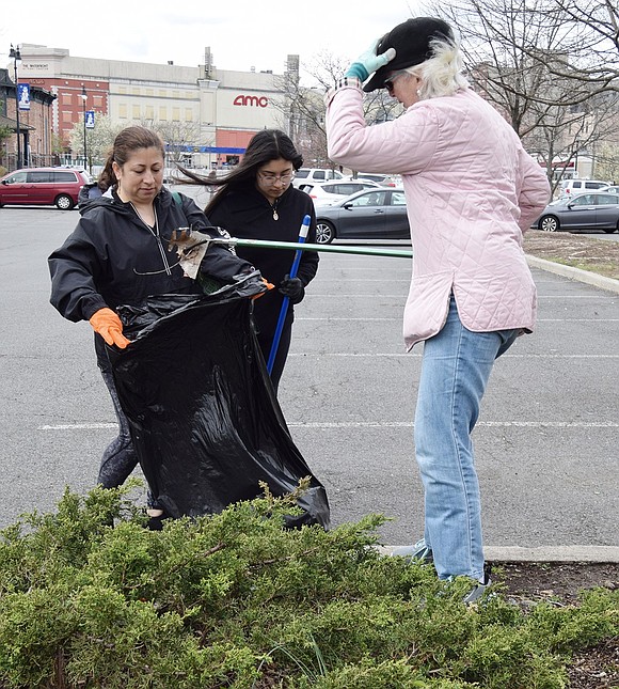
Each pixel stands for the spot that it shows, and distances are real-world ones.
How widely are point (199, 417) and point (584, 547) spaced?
168cm

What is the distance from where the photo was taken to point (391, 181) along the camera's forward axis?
36.7 m

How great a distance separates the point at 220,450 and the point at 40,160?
77224 millimetres

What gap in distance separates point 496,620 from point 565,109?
28.2m

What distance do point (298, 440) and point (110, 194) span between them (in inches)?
93.5

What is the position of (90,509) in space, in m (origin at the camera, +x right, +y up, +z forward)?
(-0.67, -0.50, 2.76)

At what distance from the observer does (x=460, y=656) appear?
7.36ft

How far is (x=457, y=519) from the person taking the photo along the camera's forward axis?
3.01 metres

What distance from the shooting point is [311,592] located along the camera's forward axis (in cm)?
248

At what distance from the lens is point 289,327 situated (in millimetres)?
4441

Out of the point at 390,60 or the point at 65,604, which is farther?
the point at 390,60

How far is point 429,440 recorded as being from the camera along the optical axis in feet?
9.87

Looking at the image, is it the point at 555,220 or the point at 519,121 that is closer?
the point at 519,121

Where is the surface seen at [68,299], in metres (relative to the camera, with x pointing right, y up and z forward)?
(-0.88, 0.16, 3.34)

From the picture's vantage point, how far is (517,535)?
163 inches

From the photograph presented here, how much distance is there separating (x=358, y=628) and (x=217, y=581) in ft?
1.21

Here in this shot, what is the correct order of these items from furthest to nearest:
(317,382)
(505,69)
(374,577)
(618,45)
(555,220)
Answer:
(555,220) > (505,69) > (618,45) > (317,382) > (374,577)

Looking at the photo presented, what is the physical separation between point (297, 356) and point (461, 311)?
220 inches

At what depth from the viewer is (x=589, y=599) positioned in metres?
2.57

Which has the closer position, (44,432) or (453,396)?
(453,396)

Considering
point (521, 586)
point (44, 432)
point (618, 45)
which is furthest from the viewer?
point (618, 45)

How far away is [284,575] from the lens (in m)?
2.41

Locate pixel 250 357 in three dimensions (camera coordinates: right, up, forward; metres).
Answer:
(-0.23, -0.05, 3.57)
